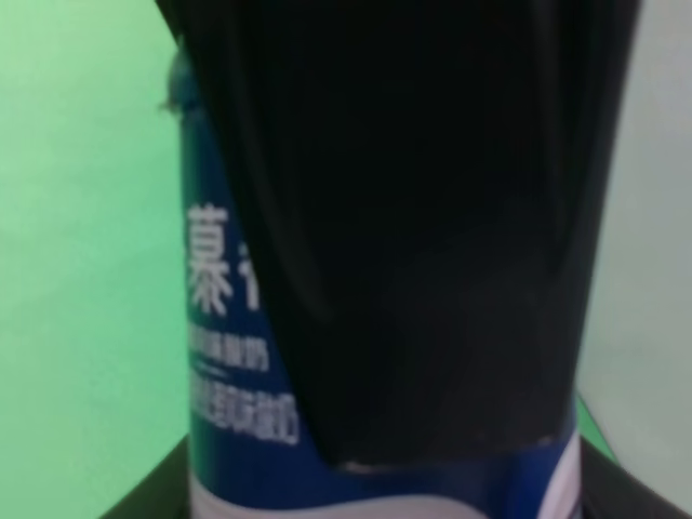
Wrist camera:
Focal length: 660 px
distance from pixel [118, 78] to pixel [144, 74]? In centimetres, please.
2 centimetres
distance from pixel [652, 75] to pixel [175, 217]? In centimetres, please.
32 centimetres
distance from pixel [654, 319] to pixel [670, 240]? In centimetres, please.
6 centimetres
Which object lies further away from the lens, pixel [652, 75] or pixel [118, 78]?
pixel [118, 78]
